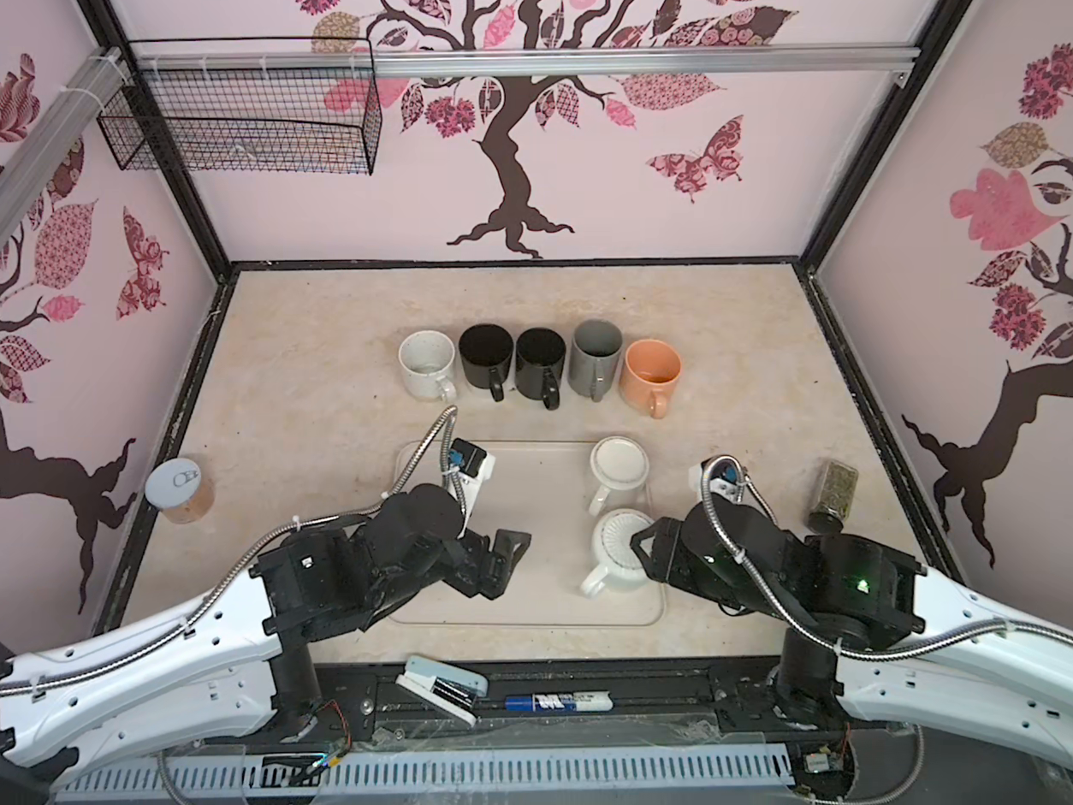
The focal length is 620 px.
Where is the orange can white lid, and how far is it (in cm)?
(178, 488), 87.8 cm
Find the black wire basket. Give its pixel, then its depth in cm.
(237, 106), 97.4 cm
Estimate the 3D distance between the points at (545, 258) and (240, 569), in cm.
89.2
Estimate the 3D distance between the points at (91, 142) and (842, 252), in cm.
129.2
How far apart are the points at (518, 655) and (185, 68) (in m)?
0.956
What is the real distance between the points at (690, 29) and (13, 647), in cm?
106.0
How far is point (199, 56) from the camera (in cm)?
93.4
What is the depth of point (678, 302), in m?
1.184
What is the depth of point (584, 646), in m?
0.798
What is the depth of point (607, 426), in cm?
100.3
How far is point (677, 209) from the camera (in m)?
1.198
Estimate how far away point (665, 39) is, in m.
0.950
